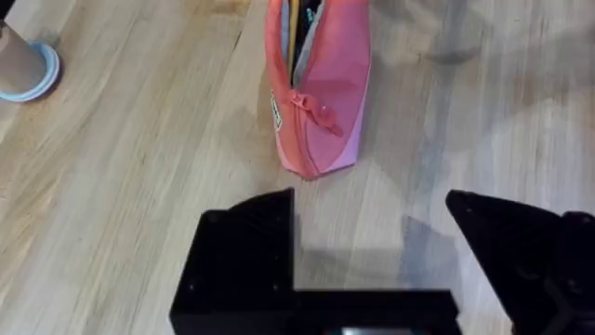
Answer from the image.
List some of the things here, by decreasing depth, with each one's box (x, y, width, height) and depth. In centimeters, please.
light blue coaster: [0, 41, 60, 61]; 40.3 cm
beige cup: [0, 20, 46, 74]; 37.1 cm
yellow pencil: [287, 0, 12, 81]; 34.1 cm
pink pencil case: [265, 0, 106, 179]; 27.2 cm

